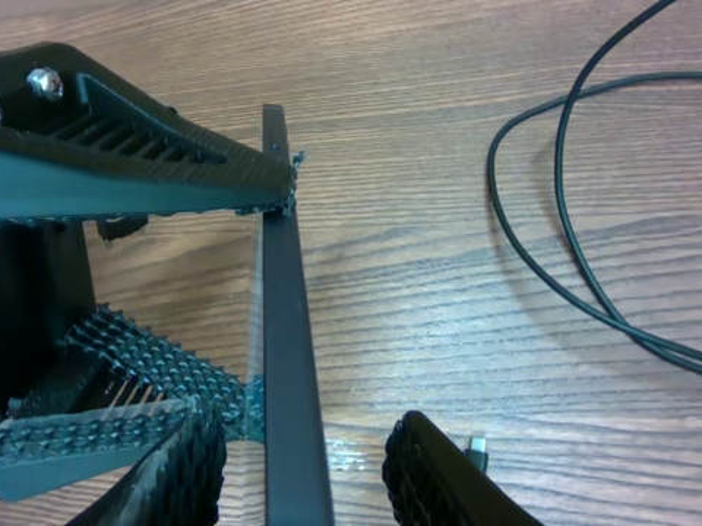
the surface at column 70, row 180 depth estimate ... 3.4 inches
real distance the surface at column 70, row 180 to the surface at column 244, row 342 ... 9.1 inches
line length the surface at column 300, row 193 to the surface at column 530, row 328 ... 7.0 inches
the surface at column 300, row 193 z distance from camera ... 13.5 inches
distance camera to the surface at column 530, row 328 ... 11.5 inches
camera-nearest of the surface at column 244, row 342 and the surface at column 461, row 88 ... The surface at column 244, row 342
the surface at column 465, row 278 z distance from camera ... 12.1 inches
